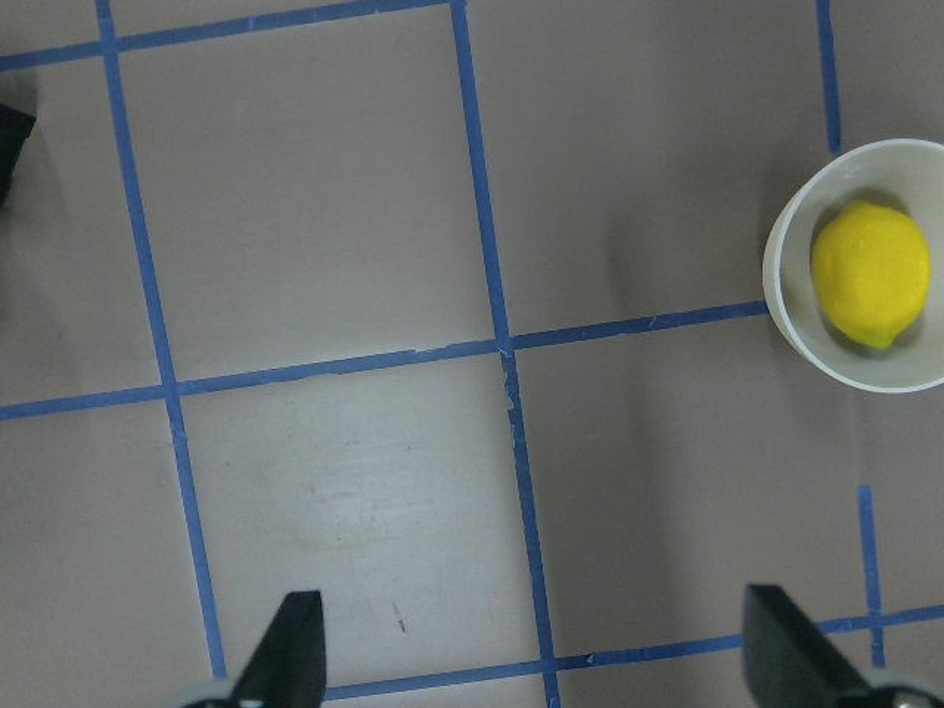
Question: Horizontal and vertical move so the jaws point at the bowl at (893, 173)? No need to be exact.
Answer: right 25 centimeters and up 14 centimeters

Question: How far should the end effector advance along its axis to be level with the bowl? No need to be exact.
Answer: 29 centimeters

